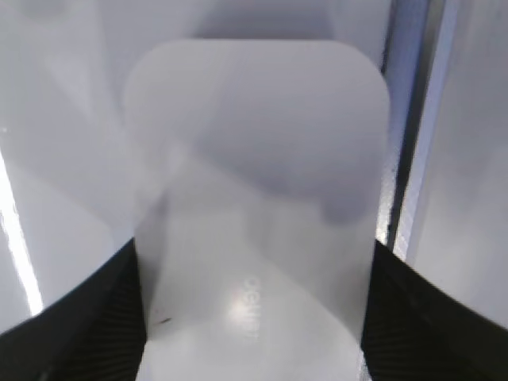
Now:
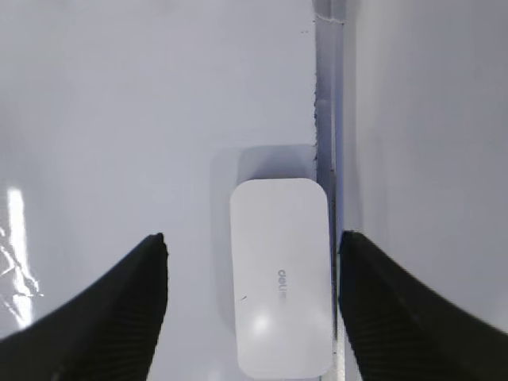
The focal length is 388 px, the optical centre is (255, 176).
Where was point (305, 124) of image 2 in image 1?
out of view
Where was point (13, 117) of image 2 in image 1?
out of view
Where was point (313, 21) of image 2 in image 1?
out of view
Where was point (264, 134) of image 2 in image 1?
out of view
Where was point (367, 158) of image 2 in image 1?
out of view
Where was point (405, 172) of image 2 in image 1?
out of view
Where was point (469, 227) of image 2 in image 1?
out of view
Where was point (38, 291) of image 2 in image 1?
out of view
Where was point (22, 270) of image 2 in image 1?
out of view
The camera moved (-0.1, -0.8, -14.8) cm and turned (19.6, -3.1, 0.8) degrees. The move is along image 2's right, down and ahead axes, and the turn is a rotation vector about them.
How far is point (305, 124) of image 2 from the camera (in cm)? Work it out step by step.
Same point in image 1: out of view, so can't triangulate
Estimated depth ≈ 27.0 cm
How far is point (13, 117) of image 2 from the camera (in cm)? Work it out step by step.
Same point in image 1: out of view, so can't triangulate
Estimated depth ≈ 27.6 cm
